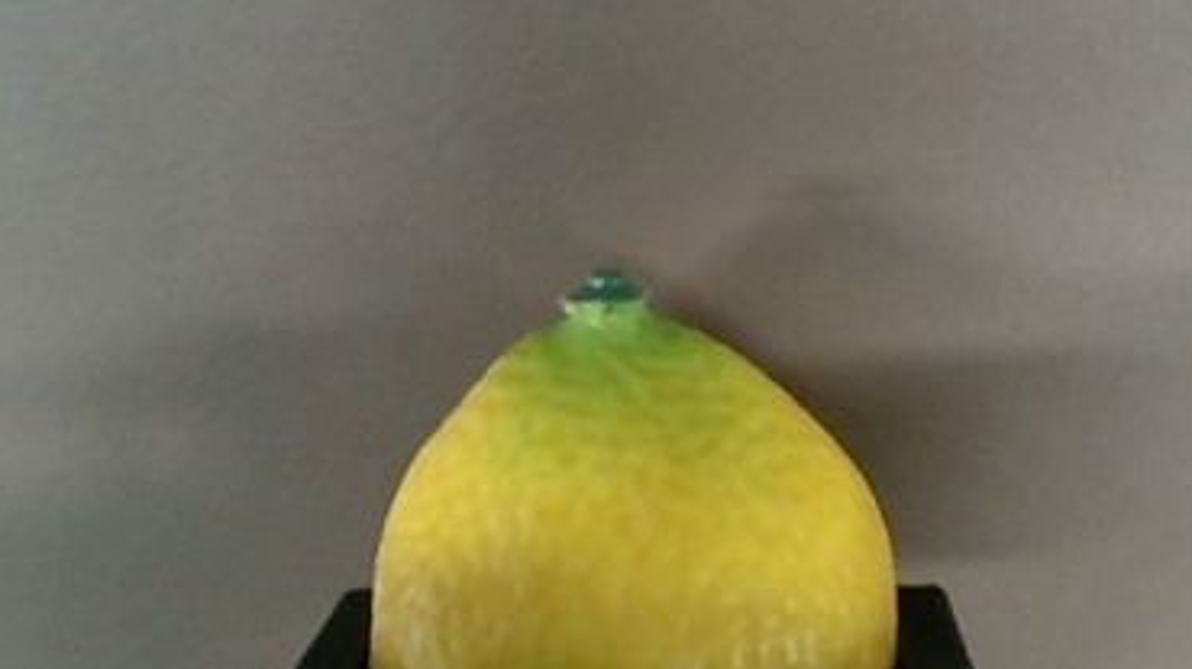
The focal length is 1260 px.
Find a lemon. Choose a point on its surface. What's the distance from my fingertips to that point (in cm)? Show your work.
Where the fingertips would meet: at (646, 635), depth ~ 16.4 cm
Lemon: at (631, 641), depth ~ 11.4 cm
Forward = object depth - fingertip depth = 11.4 - 16.4 = -5.0 cm
Right of the fingertips ~ 0.2 cm
Down from the fingertips ~ -1.8 cm
Straight-line distance = sqrt(forward**2 + right**2 + down**2) = sqrt((-5.0)**2 + 0.2**2 + (-1.8)**2) = 5.3 cm
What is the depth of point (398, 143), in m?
0.15
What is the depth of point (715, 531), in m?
0.12
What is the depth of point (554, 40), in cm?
14.7
